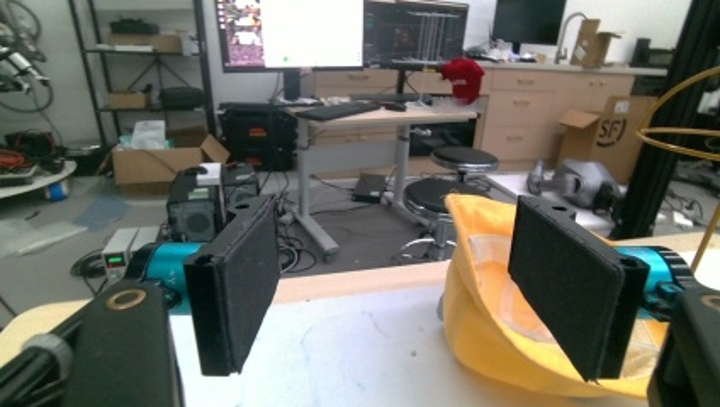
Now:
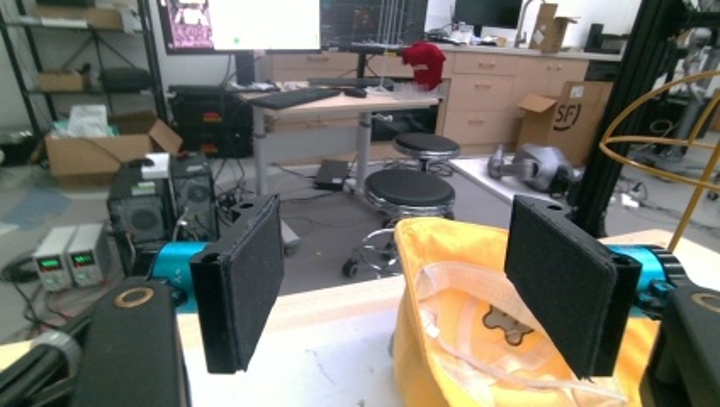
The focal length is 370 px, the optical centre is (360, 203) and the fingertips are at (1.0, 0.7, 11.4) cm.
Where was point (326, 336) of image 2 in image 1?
[380, 302]
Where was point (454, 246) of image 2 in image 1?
[496, 221]
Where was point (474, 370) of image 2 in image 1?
[516, 334]
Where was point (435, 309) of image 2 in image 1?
[479, 278]
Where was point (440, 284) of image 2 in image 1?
[484, 255]
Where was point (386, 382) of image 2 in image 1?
[435, 339]
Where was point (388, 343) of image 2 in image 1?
[435, 310]
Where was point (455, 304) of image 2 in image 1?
[497, 277]
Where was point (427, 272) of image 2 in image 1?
[473, 241]
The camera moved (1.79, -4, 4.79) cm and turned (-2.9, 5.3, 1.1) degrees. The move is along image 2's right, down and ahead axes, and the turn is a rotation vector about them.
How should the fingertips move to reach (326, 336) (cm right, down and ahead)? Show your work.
In image 1: (380, 302)
Lens distortion: small
With the camera's turn undone = (380, 302) rotated by (2.9, -5.3, -1.1) degrees = (347, 282)
Shift in y = 282 - 336 = -54 px
Pixels from centre = 282 - 203 = 79 px
Depth = (focal length · move down - pixels from centre · move ahead) / shift = (370 · (-4) - 79 · 4.79) / (-54) = (-1480 - 378.41) / (-54) = -1858.41 / (-54) = 34.4 cm
Right of the camera = (x - centre x) · depth / focal length = (326 - 360) · 34.4 / 370 = -3.2 cm
Down from the camera = (y - centre y) · depth / focal length = (336 - 203) · 34.4 / 370 = 12.4 cm
From the fingertips = (right, down, depth) - fingertips = (-3.2, 12.4, 34.4) - (1.0, 0.7, 11.4) = (-4.2, 11.7, 23.0) cm
Between the fingers? no
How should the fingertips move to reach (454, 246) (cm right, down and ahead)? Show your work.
In image 1: (496, 221)
Lens distortion: small
With the camera's turn undone = (496, 221) rotated by (2.9, -5.3, -1.1) degrees = (458, 200)
Shift in y = 200 - 246 = -46 px
Pixels from centre = 200 - 203 = -3 px
Depth = (focal length · move down - pixels from centre · move ahead) / shift = (370 · (-4) - (-3) · 4.79) / (-46) = (-1480 - (-14.37)) / (-46) = -1465.63 / (-46) = 31.9 cm
Right of the camera = (x - centre x) · depth / focal length = (454 - 360) · 31.9 / 370 = 8.1 cm
Down from the camera = (y - centre y) · depth / focal length = (246 - 203) · 31.9 / 370 = 3.7 cm
From the fingertips = (right, down, depth) - fingertips = (8.1, 3.7, 31.9) - (1.0, 0.7, 11.4) = (7.1, 3.0, 20.5) cm
Between the fingers? no
